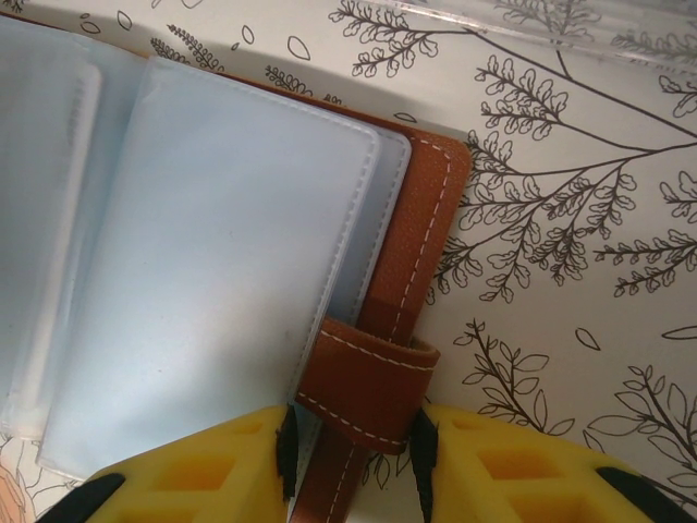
Let me know the depth of the point at 480,82. In mm, please. Format: JSON
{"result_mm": 86}
how far is the point at 516,352 from the point at 322,229 in real life
In mm, please. Format: JSON
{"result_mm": 47}
What is the direct line distance between the point at 645,415 and the point at 391,169, in mm? Format: JSON
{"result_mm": 69}
Guess how far the point at 516,352 is from the lens. In mm, please. Format: JSON
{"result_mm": 87}
